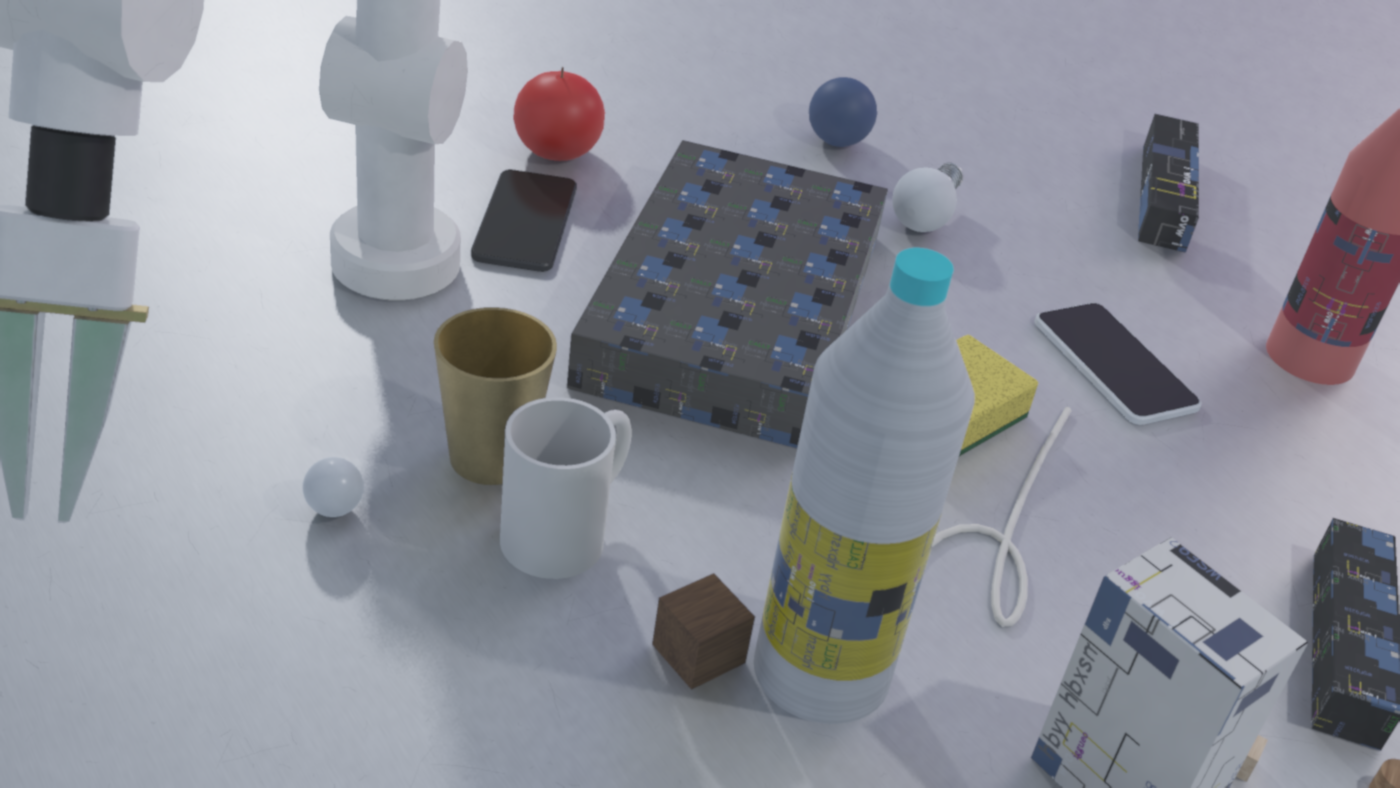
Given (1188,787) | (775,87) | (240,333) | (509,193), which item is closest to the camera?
(1188,787)

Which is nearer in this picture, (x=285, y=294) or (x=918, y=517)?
(x=918, y=517)

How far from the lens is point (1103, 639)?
856 millimetres

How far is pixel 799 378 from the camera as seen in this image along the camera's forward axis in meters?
1.12

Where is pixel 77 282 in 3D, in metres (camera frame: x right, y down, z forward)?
(-0.316, -0.057, 0.780)

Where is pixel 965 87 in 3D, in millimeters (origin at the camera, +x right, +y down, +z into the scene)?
(284, -328, 1641)

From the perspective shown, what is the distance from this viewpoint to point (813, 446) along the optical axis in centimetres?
83.5

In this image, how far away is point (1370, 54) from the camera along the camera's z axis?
1839mm

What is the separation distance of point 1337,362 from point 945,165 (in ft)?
1.26

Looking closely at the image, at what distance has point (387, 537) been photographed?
3.346 feet

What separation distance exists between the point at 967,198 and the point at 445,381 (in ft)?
2.09

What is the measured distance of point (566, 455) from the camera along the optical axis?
40.52 inches

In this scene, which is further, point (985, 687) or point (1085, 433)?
point (1085, 433)

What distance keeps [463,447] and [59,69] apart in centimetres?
39.2

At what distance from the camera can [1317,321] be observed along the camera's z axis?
1.26m

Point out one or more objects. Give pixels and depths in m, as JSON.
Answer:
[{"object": "ball", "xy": [333, 486], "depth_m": 1.003}, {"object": "cube", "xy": [702, 630], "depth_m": 0.931}]

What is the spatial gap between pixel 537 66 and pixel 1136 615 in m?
0.95

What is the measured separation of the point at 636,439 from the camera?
112.8cm
